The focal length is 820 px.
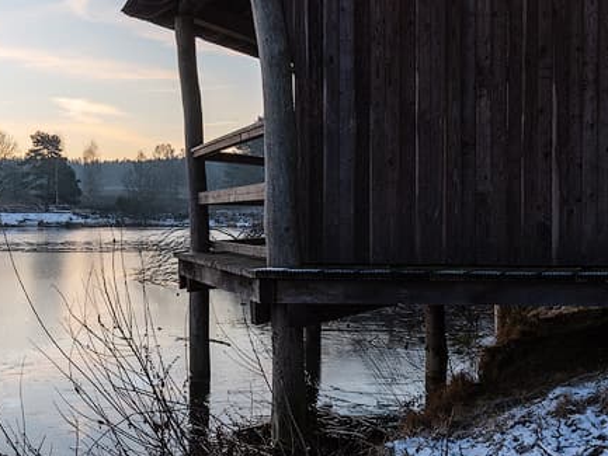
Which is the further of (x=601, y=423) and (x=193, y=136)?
(x=193, y=136)

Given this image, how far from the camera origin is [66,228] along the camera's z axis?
55.4m

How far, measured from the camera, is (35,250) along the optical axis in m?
34.0

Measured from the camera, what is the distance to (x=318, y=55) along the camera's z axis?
19.1 ft

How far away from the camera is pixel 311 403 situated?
6.29 meters

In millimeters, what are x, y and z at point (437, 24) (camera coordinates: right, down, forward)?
(902, -1447, 6000)

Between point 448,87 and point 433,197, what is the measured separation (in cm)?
79

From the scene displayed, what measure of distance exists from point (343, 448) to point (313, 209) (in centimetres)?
200

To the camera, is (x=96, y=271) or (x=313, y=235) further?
(x=96, y=271)

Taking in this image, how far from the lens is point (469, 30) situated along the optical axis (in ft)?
19.8

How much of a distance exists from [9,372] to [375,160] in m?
7.03

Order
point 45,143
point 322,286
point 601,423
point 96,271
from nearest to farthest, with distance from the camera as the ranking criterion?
point 601,423, point 322,286, point 96,271, point 45,143

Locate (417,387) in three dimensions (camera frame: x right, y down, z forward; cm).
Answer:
(127, 189, 1005)

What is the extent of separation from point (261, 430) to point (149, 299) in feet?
38.9

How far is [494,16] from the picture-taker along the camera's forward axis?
6066 mm

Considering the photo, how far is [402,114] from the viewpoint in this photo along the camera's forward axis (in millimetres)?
5966

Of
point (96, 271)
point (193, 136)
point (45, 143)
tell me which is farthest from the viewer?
point (45, 143)

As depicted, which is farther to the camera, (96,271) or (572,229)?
(96,271)

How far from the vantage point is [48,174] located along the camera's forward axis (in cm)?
7202

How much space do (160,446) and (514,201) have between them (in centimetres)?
306

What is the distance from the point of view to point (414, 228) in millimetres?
6020

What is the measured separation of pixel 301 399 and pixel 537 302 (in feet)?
5.80

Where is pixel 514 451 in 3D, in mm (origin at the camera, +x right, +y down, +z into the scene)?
(1044, 1145, 4463)
